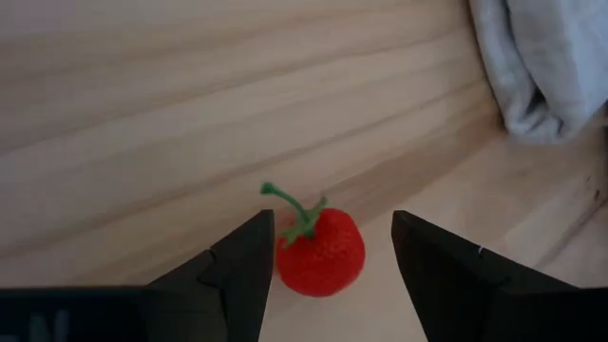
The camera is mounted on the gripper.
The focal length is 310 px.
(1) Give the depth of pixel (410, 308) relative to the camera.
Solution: 19.2 centimeters
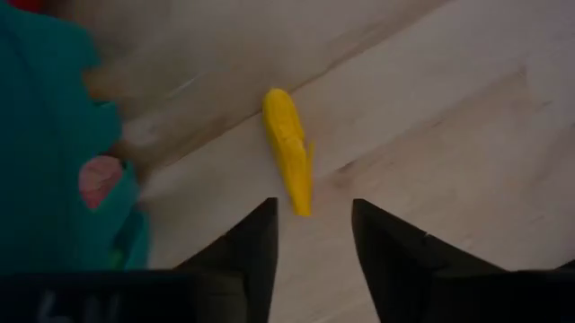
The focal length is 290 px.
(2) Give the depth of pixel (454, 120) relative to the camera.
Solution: 15.3 centimeters
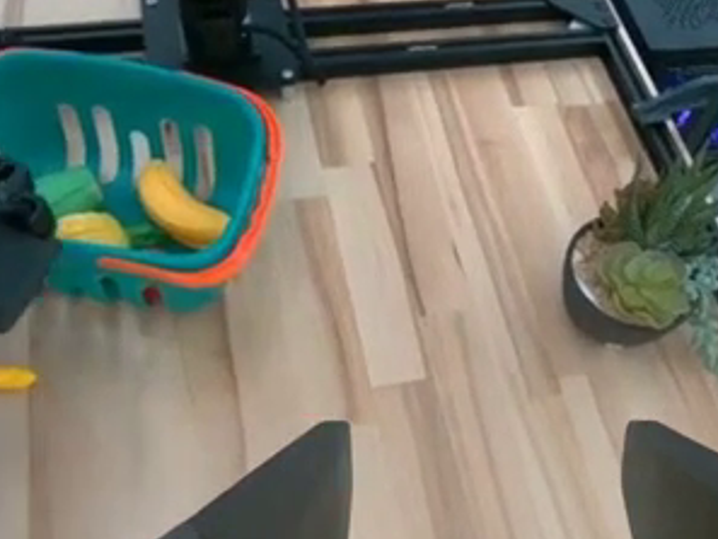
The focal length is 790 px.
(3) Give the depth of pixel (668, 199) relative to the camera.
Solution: 54.6 centimeters
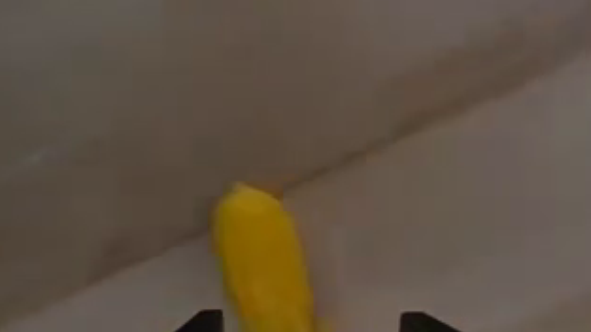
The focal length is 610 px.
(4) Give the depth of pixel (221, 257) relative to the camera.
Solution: 11.9 centimeters
